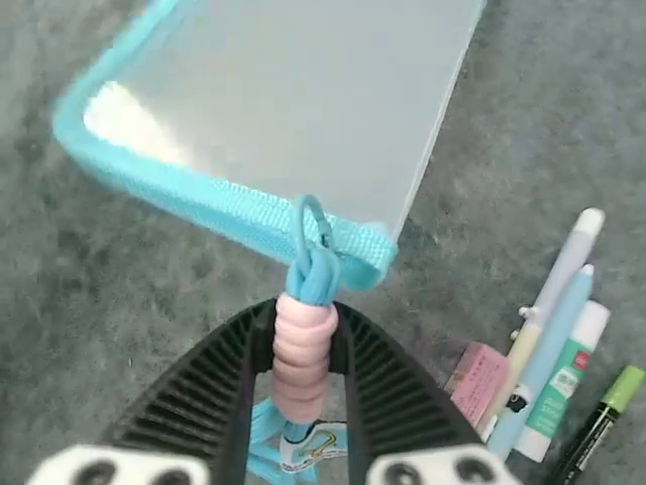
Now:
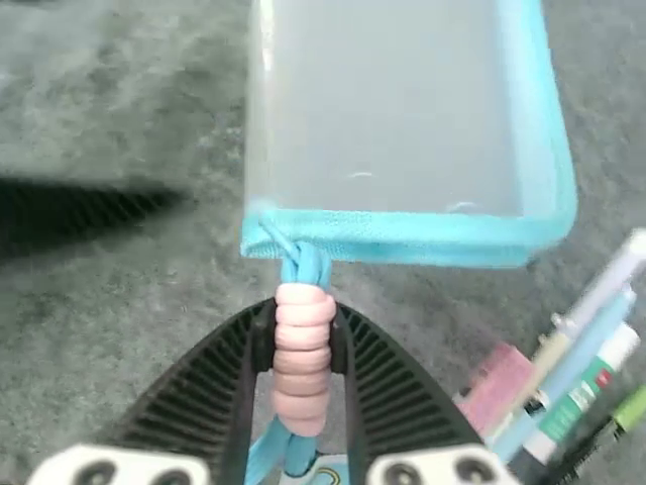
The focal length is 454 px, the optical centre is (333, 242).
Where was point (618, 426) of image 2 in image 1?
[612, 411]
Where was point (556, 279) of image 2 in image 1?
[515, 270]
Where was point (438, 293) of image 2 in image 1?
[399, 303]
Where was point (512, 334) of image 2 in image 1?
[481, 335]
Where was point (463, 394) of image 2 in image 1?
hidden
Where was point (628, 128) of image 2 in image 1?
[552, 114]
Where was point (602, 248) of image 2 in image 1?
[554, 233]
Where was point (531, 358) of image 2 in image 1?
[507, 355]
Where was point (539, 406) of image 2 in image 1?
[522, 401]
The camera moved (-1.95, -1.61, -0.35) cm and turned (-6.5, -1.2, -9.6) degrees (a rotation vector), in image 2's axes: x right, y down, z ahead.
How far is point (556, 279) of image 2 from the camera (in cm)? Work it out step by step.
In image 1: (515, 270)
Lens distortion: small
Corrected for the turn = (515, 270) rotated by (6.5, 1.2, 9.6) degrees = (522, 250)
Parallax in x = 522 - 556 = -34 px
Pixels from centre = 522 - 333 = 189 px
Depth = (focal length * move right - pixels from centre * move ahead) / parallax = (454 * (-1.95) - 189 * (-0.35)) / (-34) = (-885.3 - (-66.15)) / (-34) = -819.15 / (-34) = 24.1 cm
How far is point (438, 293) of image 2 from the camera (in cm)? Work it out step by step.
In image 1: (399, 303)
Lens distortion: small
Corrected for the turn = (399, 303) rotated by (6.5, 1.2, 9.6) degrees = (401, 262)
Parallax in x = 401 - 438 = -37 px
Pixels from centre = 401 - 333 = 68 px
Depth = (focal length * move right - pixels from centre * move ahead) / parallax = (454 * (-1.95) - 68 * (-0.35)) / (-37) = (-885.3 - (-23.8)) / (-37) = -861.5 / (-37) = 23.3 cm
